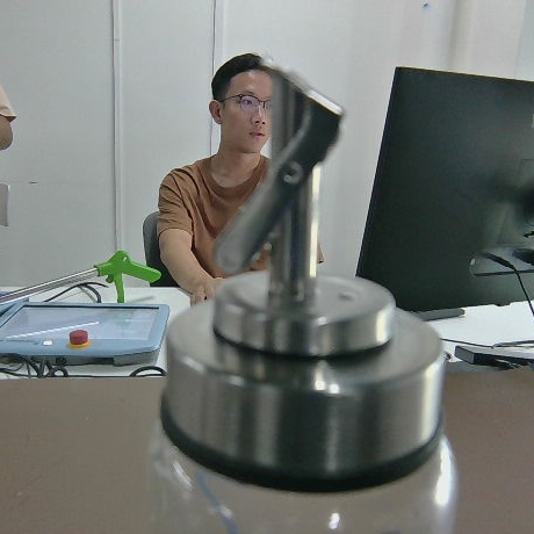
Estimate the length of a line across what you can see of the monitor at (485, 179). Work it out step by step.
Actual size: about 31.8 cm
Edges: (470, 306), (498, 78)
Apparent size = sqrt((498 - 470)^2 + (306 - 78)^2) = 230 px
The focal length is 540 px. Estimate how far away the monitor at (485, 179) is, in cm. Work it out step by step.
Distance = focal length * actual size / apparent size = 540 * 31.8 / 230 = 74.7 cm
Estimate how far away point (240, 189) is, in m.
1.560
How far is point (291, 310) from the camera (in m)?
0.231
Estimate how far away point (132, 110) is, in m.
2.323
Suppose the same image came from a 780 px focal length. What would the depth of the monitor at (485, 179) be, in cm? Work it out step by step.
Distance = focal length * actual size / apparent size = 780 * 31.8 / 230 = 107.8 cm
